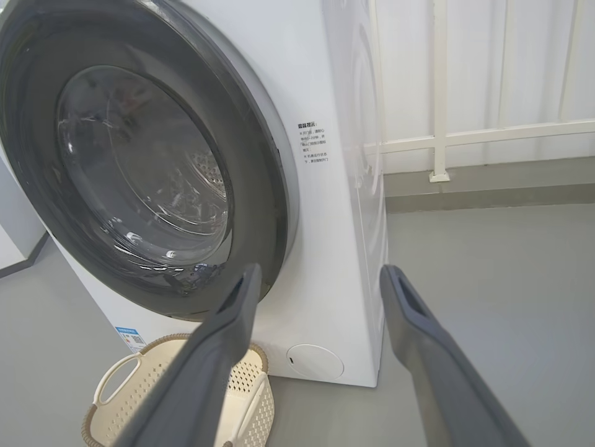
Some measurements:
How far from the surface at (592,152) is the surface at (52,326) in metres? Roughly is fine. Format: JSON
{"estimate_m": 1.86}
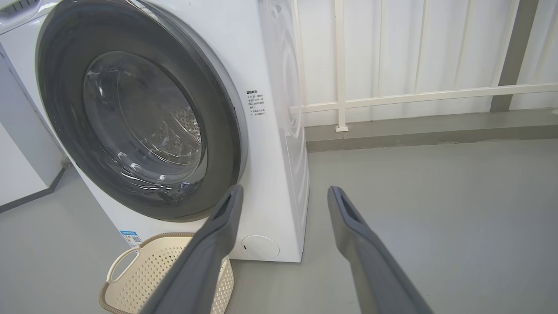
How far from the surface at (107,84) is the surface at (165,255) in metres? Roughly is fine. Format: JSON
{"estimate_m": 0.47}
